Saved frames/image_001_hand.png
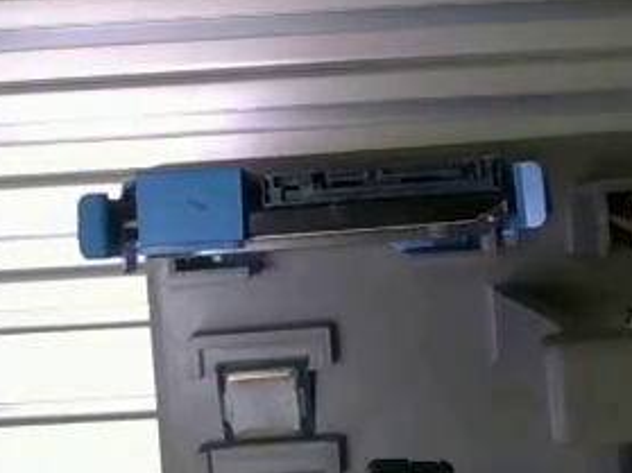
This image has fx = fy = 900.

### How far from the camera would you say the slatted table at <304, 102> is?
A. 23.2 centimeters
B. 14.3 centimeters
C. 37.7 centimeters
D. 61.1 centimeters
C

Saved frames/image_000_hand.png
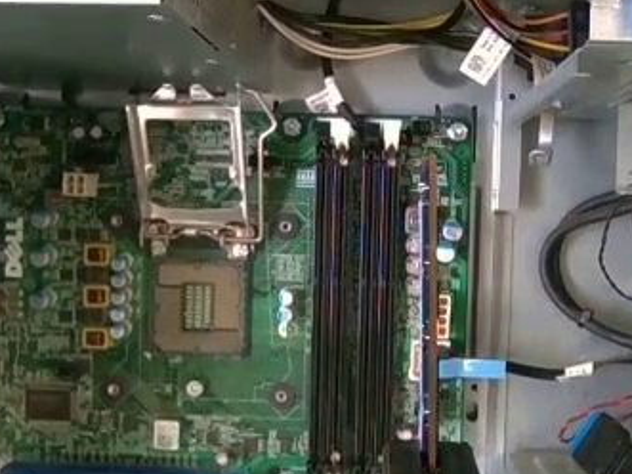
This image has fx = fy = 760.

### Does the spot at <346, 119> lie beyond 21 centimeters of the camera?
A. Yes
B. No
A

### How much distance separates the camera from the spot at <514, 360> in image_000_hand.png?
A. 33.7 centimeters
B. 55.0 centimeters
A

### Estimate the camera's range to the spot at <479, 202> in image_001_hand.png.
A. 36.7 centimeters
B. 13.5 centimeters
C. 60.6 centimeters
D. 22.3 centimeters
D

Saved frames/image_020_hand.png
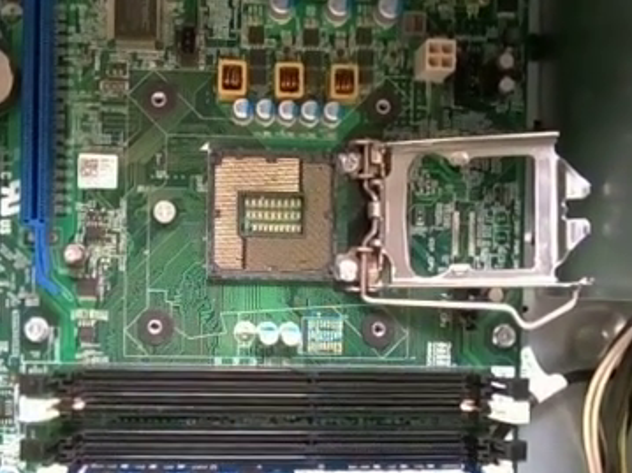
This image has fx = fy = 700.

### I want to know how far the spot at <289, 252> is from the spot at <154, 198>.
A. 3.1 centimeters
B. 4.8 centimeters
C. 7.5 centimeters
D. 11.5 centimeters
B

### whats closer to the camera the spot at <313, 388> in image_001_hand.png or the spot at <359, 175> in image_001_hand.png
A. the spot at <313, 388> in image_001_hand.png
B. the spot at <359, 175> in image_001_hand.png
B

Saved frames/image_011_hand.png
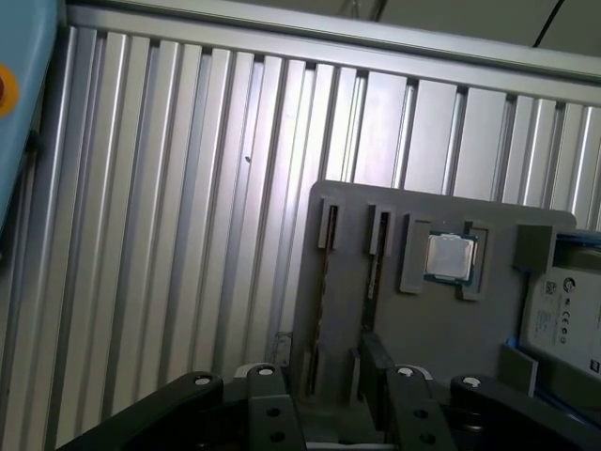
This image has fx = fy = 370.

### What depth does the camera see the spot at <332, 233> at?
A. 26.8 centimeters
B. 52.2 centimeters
A

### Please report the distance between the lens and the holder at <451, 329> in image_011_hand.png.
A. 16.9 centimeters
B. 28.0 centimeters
B

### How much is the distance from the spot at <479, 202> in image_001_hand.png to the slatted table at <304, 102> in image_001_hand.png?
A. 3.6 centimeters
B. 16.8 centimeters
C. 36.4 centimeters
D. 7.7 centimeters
B

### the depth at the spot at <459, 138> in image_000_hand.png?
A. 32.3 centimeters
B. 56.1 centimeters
A

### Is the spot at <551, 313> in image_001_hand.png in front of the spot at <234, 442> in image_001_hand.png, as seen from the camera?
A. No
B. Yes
B

